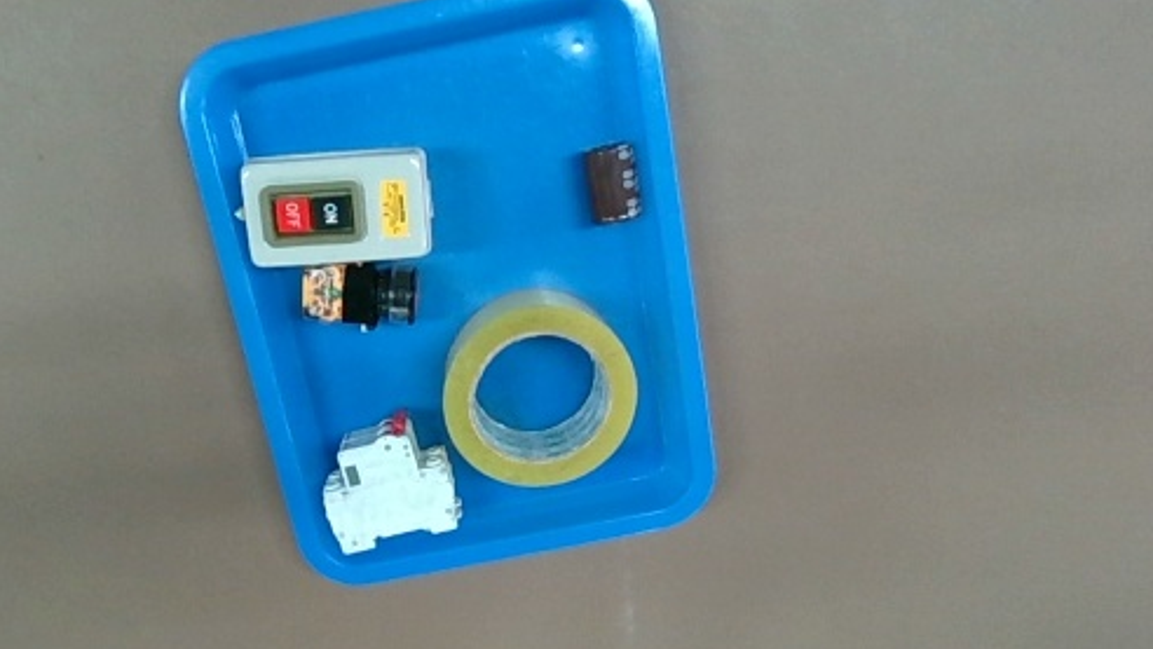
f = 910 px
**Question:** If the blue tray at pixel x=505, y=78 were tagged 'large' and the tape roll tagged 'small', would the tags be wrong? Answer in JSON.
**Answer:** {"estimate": "no"}

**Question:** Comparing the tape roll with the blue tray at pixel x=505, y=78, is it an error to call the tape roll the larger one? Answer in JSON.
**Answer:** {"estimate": "yes"}

